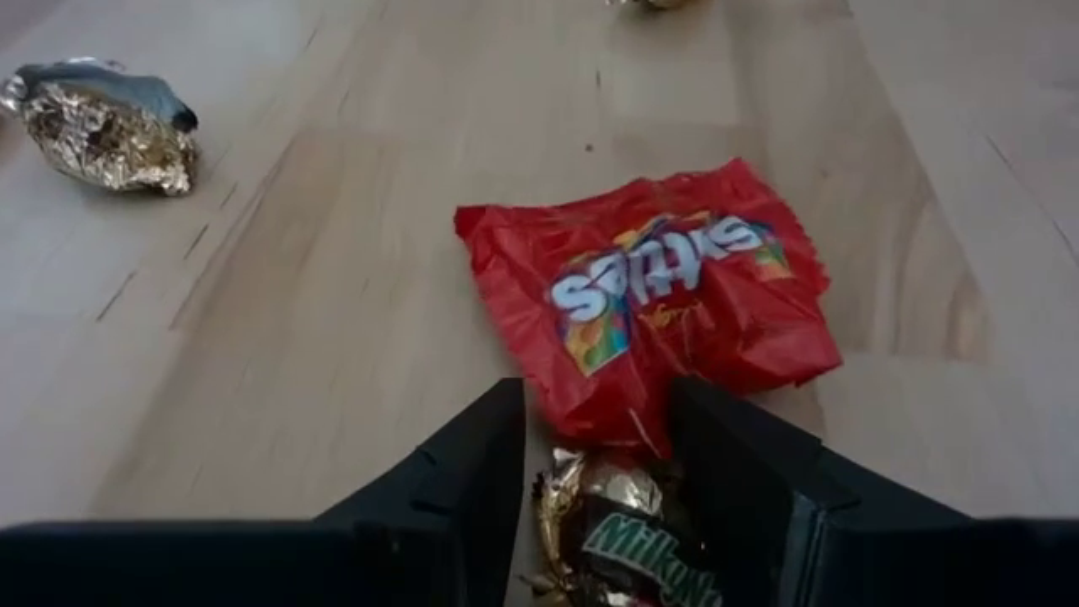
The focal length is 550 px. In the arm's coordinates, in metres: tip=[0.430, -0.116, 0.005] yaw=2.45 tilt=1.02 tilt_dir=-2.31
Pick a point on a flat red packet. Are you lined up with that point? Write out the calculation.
Flat red packet: pixel (658, 294)
Spot straight below the gripper: (593, 403)
Gap right in the image ≈ 0.010 m
Gap up in the image ≈ 0.012 m
Image right, in the arm's axes = (cos(yaw), sin(yaw)) = (cos(2.45), sin(2.45)) = (-0.770, 0.638)
Image up, in the arm's axes = (-sin(yaw), cos(yaw)) = (-0.638, -0.770)
Move = gap right × image right + gap up × image up = 0.010 × (-0.770, 0.638) + 0.012 × (-0.638, -0.770) = (-0.015, -0.003) m
Target = tip + move = (0.430, -0.116) + (-0.015, -0.003) = (0.415, -0.119) m
Length of the move = √((-0.015)² + (-0.003)²) = 0.015 m
Lined up (within 0.02 m)? 0.015 < 0.02, so yes
